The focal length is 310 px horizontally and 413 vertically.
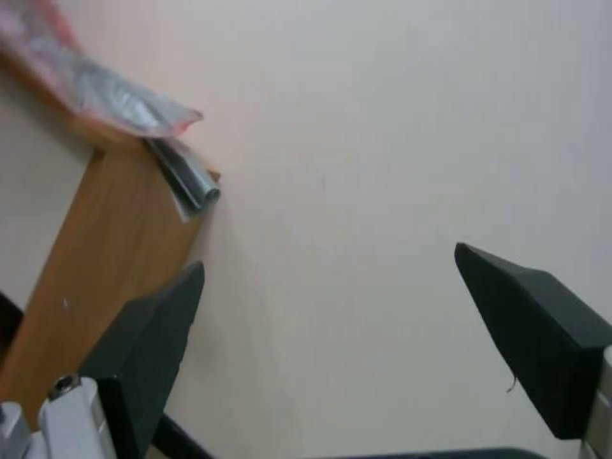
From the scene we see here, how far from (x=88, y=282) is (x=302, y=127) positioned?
1.327 feet

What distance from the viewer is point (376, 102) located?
0.597m

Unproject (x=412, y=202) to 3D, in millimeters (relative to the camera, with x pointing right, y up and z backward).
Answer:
(209, 42, -602)

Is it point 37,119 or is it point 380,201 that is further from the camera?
point 380,201

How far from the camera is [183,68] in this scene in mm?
624

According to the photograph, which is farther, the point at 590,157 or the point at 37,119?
the point at 590,157

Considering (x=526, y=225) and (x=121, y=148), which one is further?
(x=526, y=225)

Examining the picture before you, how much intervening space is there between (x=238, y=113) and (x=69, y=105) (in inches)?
14.36

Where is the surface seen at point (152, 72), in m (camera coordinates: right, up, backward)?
(-0.312, 0.242, -0.629)

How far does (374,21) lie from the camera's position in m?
0.588

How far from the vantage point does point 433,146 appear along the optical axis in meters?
0.593

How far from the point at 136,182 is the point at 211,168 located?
26.7cm

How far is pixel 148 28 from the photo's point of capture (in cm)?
62.4

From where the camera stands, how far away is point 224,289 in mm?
643

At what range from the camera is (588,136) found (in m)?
0.566

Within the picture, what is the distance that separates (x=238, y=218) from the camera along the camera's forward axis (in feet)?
2.071

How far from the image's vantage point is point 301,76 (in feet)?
1.990

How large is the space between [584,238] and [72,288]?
2.699ft

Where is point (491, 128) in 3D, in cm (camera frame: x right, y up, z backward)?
(35.1, 14.6, -58.1)

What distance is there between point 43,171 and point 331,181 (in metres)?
0.438

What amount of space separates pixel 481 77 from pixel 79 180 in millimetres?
644
